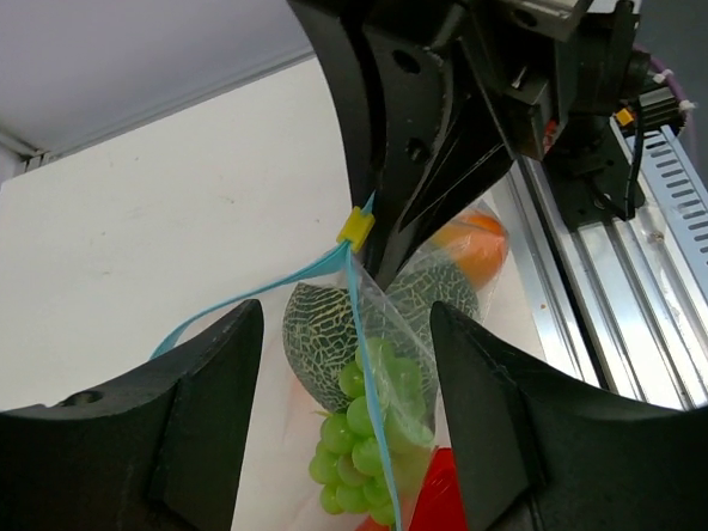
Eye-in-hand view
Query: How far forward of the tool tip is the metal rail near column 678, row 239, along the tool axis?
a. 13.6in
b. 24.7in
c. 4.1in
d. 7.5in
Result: d.
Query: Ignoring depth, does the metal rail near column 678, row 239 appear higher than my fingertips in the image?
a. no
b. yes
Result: b.
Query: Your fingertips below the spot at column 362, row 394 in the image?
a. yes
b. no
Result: b.
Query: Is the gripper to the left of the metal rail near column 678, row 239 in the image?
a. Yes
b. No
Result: a.
